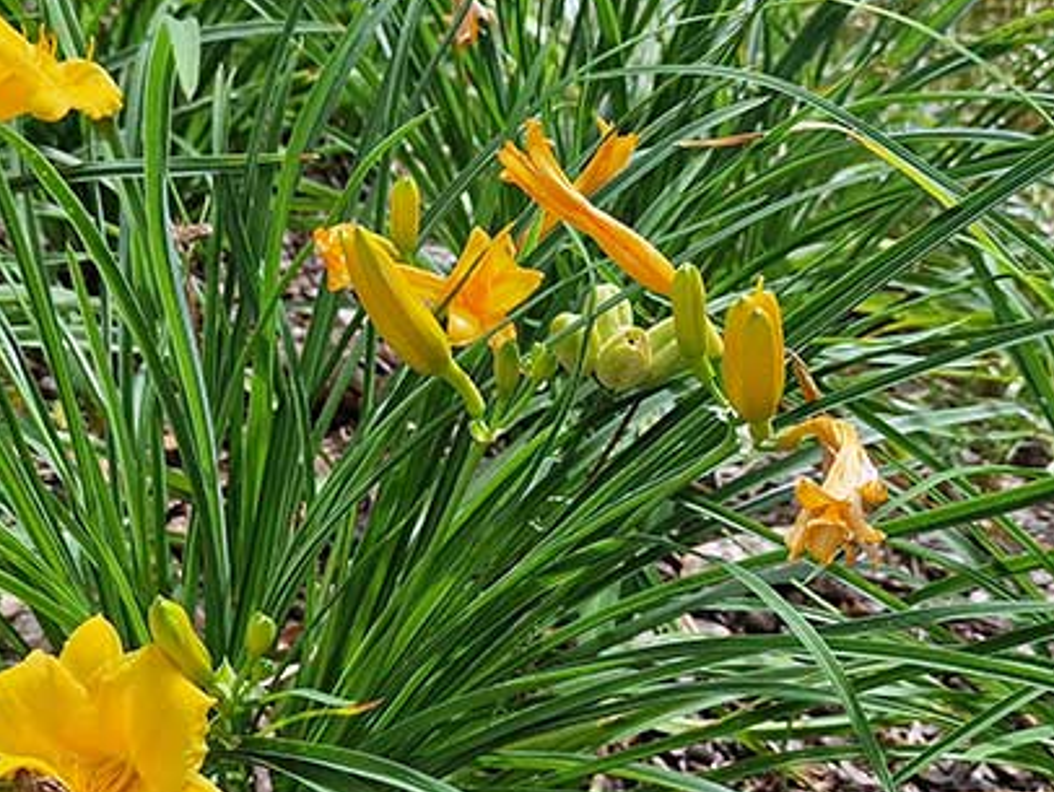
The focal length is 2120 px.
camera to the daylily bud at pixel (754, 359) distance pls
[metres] 0.570 metres
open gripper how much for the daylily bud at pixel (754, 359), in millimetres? 17 millimetres
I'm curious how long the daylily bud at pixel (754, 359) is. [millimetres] 42 millimetres
